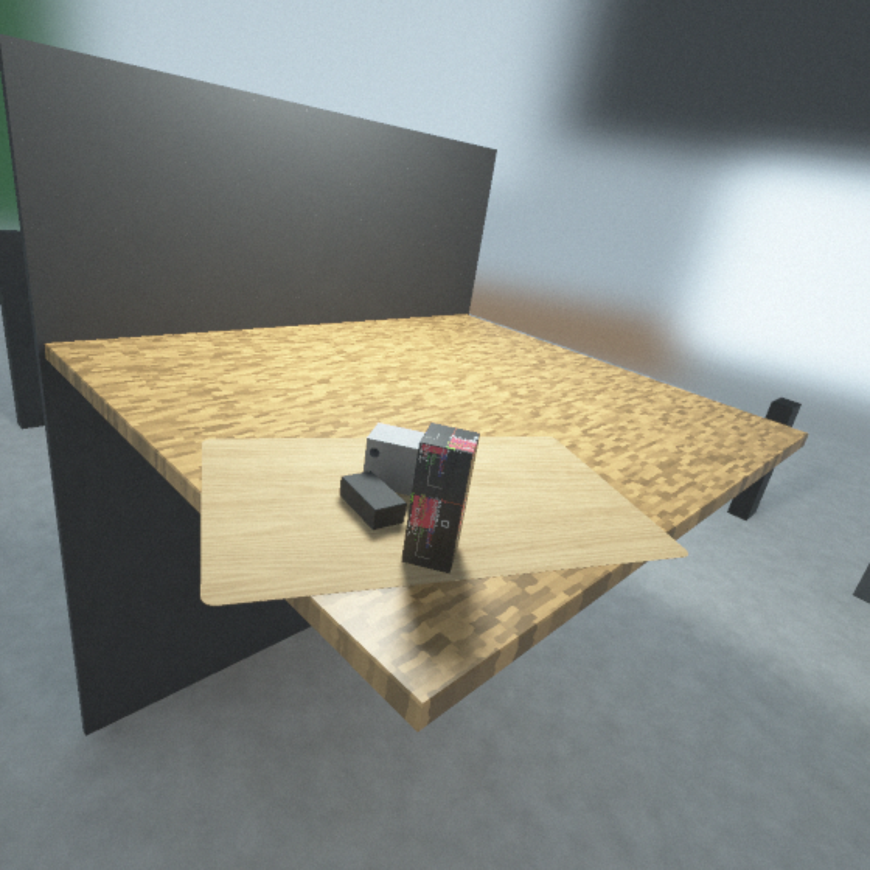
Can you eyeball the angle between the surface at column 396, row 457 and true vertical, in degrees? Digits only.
0
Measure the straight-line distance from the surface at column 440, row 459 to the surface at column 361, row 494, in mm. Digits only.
146
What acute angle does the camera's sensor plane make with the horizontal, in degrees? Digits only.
67
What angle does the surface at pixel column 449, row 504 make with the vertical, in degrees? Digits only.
0
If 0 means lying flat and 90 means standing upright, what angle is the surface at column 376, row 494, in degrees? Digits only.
0
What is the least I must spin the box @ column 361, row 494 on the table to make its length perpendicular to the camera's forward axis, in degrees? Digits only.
55
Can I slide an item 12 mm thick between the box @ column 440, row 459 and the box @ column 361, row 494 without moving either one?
yes
